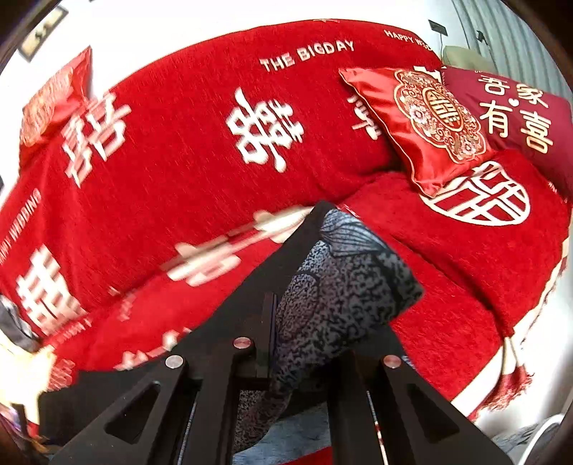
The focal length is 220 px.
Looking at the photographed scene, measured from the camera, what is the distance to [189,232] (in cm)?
47.1

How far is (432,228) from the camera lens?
0.33m

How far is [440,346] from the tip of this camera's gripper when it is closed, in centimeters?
20.5

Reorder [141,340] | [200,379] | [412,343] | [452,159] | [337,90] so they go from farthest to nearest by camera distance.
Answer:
1. [337,90]
2. [452,159]
3. [141,340]
4. [412,343]
5. [200,379]

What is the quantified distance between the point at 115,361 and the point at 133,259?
249mm

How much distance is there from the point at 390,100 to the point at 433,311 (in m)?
0.48

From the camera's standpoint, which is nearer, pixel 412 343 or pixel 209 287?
pixel 412 343

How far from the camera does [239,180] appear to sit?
0.46m

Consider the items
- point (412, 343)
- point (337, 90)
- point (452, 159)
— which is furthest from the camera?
point (337, 90)

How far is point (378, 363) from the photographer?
0.215 ft

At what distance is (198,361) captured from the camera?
6.8 centimetres

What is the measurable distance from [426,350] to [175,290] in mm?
453

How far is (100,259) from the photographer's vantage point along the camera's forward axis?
42.2cm

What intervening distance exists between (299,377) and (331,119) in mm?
566

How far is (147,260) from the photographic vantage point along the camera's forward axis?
462mm

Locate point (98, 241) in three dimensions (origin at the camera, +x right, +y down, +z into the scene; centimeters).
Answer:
(-45.7, -0.5, 41.1)

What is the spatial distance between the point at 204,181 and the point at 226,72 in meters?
0.28

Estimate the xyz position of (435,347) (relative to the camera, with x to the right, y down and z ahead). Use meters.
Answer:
(0.175, 0.118, 0.186)

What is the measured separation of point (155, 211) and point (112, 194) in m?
0.13

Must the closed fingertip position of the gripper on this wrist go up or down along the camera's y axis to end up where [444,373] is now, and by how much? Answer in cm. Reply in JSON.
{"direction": "down", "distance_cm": 10.4}

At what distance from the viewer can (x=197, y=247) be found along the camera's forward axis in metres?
0.50

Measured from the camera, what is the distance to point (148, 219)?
43.0 centimetres

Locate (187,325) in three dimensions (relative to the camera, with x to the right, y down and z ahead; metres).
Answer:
(-0.153, 0.132, 0.316)

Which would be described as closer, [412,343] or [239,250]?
[412,343]

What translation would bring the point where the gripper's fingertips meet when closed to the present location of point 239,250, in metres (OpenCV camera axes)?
(-0.094, -0.022, 0.345)

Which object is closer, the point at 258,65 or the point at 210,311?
the point at 210,311

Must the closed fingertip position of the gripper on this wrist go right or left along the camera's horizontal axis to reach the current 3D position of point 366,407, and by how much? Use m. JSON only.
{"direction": "right", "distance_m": 0.023}
